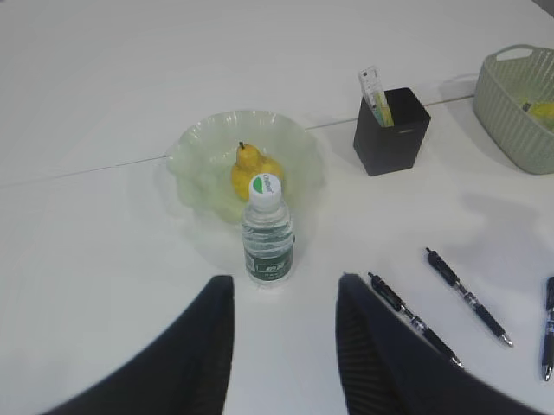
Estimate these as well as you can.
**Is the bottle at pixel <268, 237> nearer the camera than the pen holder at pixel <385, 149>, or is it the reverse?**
bottle

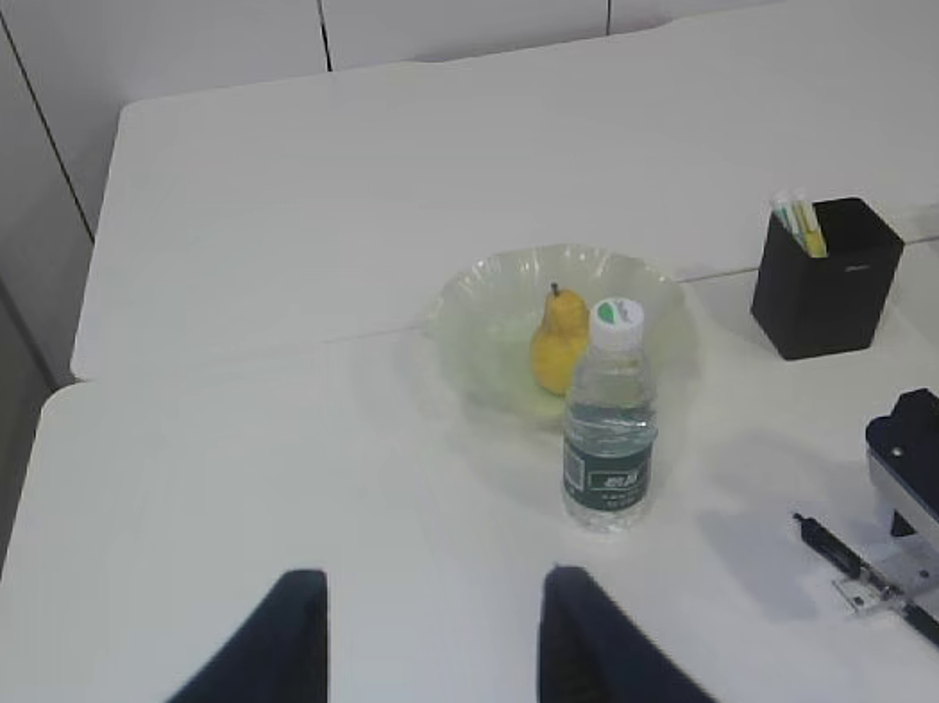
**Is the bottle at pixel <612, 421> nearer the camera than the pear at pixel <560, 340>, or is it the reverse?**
bottle

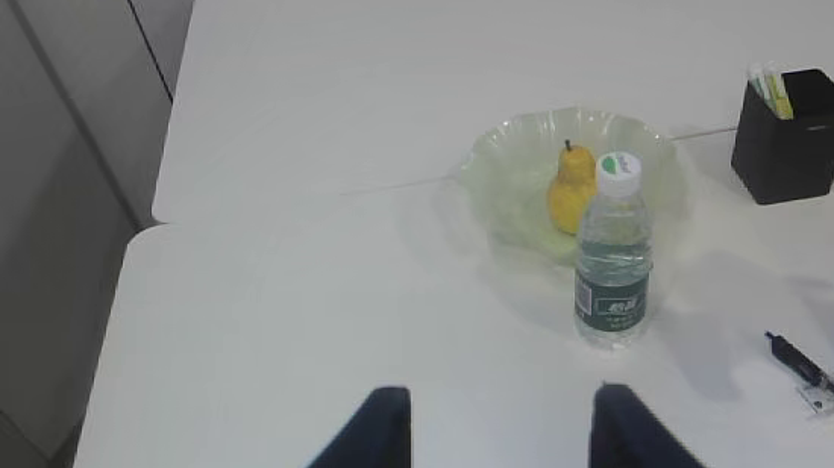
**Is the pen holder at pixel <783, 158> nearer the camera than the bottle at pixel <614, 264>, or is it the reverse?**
bottle

